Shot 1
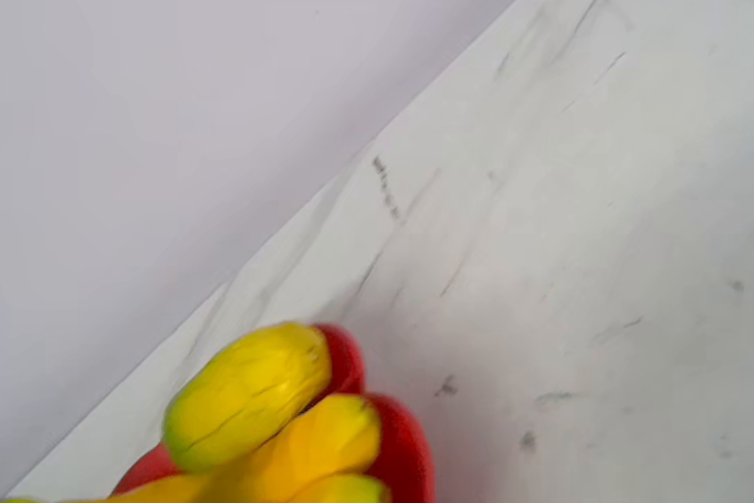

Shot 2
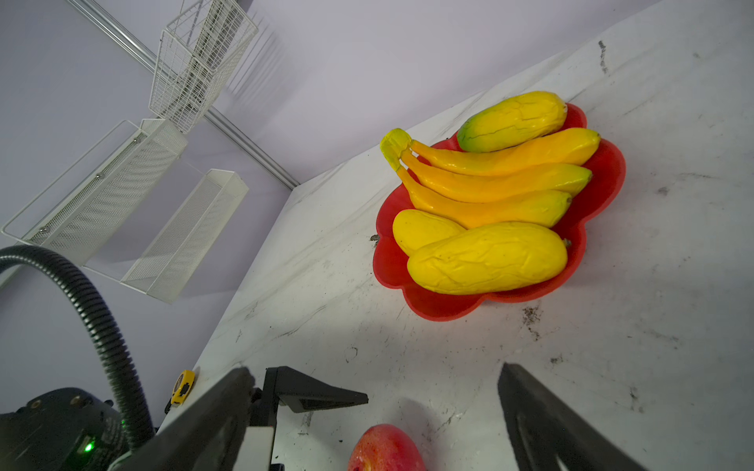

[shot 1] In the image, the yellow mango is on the left.
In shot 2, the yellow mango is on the right.
